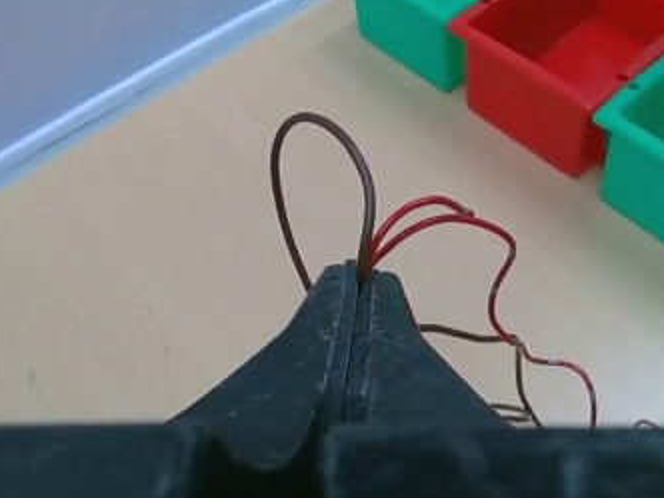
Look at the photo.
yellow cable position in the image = Yellow cable not found.
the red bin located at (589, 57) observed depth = 0.568 metres.
